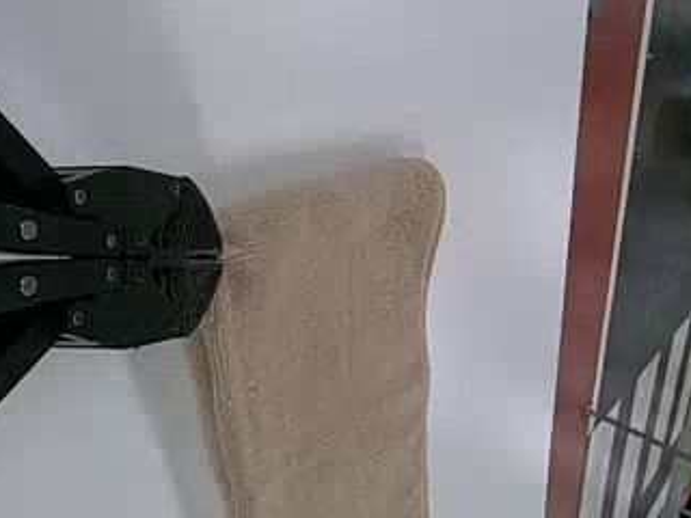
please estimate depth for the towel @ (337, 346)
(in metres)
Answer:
0.319 m
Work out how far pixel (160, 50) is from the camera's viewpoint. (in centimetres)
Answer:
21.7 cm
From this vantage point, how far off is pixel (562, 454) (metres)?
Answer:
3.125 m
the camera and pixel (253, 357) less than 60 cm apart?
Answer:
yes
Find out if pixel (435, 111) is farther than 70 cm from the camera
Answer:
no
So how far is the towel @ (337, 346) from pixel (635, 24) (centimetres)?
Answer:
290.0 cm
